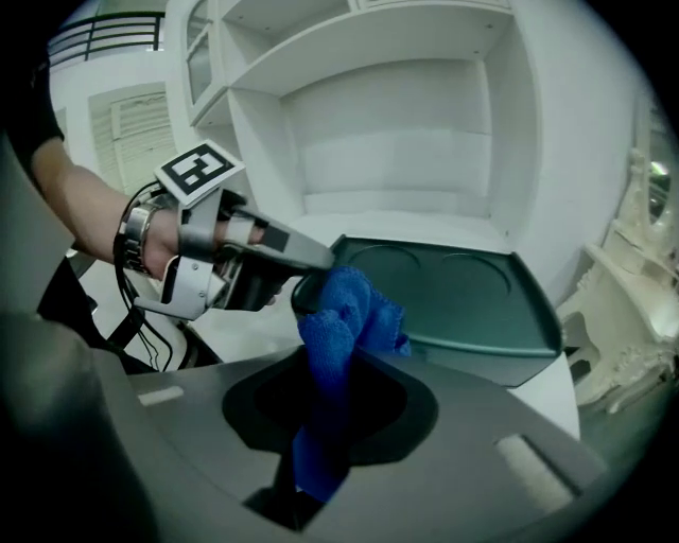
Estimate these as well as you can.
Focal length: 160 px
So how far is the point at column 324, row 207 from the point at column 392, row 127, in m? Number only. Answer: 0.384
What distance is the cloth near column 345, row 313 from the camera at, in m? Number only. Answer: 0.101
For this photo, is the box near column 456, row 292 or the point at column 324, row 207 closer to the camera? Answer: box near column 456, row 292
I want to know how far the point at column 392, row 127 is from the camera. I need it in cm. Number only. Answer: 39.8
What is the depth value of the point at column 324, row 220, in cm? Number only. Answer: 57.5
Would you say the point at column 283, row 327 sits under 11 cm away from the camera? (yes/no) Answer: no
